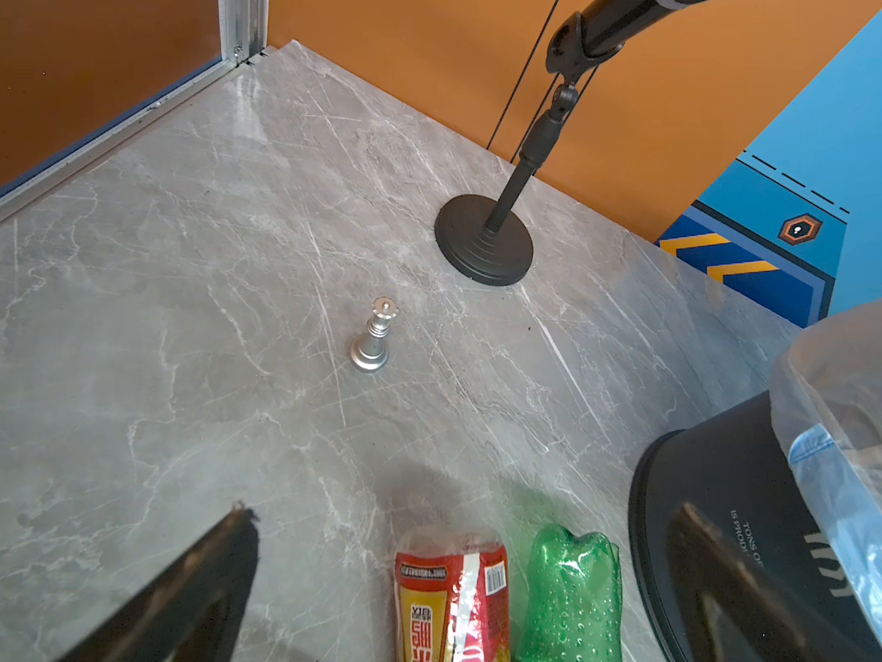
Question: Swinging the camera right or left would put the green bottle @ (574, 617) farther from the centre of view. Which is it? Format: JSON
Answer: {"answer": "left"}

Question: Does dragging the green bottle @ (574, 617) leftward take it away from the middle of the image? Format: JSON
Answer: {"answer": "no"}

